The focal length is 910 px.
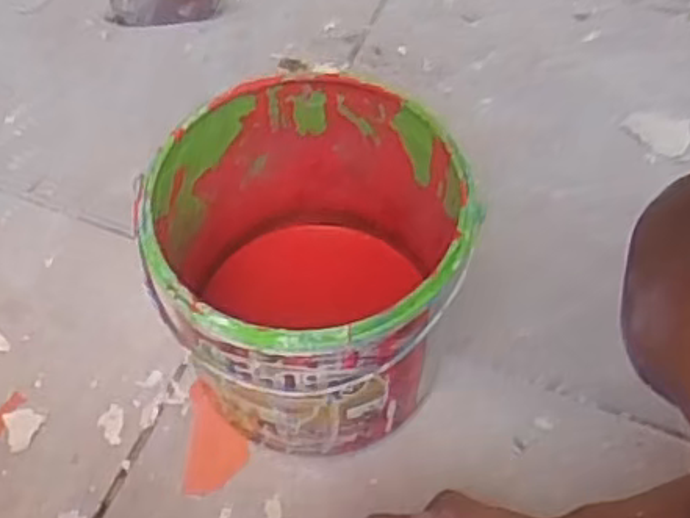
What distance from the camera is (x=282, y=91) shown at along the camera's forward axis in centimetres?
56.1

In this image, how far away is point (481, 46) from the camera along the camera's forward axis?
0.819m

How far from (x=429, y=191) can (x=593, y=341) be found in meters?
0.187

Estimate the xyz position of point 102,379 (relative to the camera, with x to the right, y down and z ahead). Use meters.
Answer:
(-0.176, 0.087, 0.659)

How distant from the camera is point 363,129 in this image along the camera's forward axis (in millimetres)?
582

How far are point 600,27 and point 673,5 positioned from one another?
0.236 feet

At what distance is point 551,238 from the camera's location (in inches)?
28.00

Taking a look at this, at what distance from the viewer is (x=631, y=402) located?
2.104 feet

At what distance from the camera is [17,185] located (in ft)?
2.491

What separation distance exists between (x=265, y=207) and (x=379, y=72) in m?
0.218

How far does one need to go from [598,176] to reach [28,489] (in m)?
0.491

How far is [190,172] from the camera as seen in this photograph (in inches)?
22.37

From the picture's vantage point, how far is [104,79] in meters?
0.823

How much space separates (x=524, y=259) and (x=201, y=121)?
285mm

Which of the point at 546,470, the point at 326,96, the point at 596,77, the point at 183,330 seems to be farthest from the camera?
the point at 596,77

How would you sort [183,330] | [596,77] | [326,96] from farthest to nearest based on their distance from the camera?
[596,77] → [326,96] → [183,330]

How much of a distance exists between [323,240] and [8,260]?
0.254 metres

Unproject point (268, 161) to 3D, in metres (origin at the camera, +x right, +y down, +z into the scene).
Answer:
(-0.052, -0.066, 0.615)

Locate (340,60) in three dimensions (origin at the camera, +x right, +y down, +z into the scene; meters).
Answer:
(-0.004, -0.180, 0.826)

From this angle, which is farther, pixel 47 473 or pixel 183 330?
pixel 47 473

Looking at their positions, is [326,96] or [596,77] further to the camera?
[596,77]

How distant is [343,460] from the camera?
619mm

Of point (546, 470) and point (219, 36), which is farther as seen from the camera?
point (219, 36)
